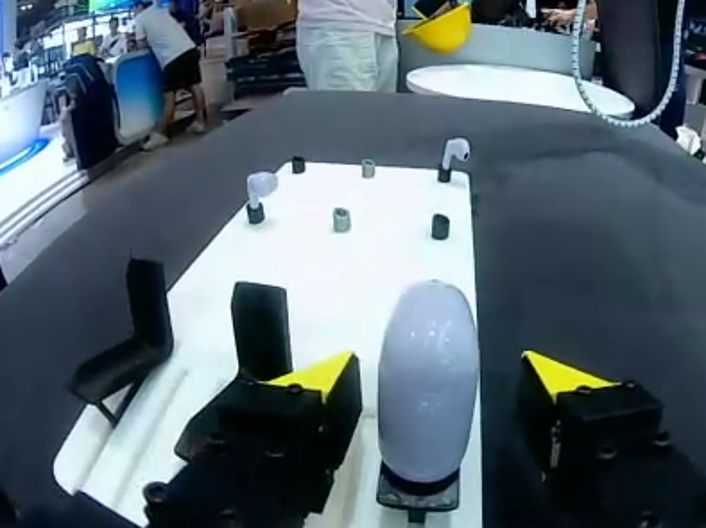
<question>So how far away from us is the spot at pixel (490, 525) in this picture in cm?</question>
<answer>roughly 8.8 centimetres</answer>
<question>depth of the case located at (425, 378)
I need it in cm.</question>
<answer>roughly 7.5 centimetres</answer>
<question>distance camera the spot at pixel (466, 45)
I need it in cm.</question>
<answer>roughly 105.3 centimetres</answer>
